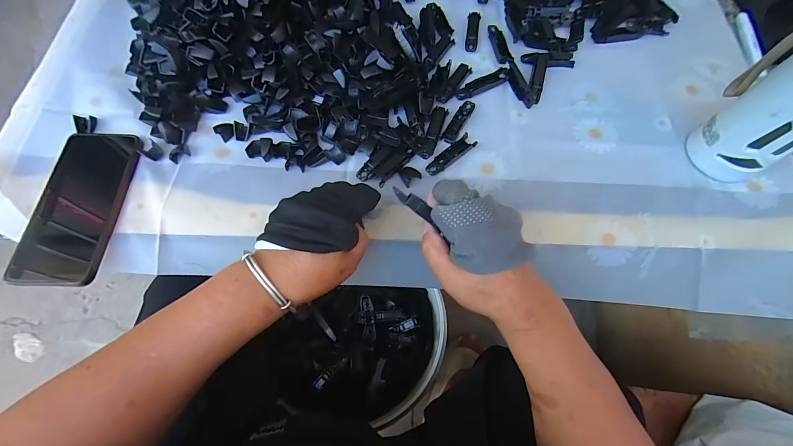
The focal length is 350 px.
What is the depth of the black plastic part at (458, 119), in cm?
40.2
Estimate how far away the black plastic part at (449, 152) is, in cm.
38.1
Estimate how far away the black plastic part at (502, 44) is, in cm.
45.1
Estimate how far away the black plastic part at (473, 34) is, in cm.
45.9
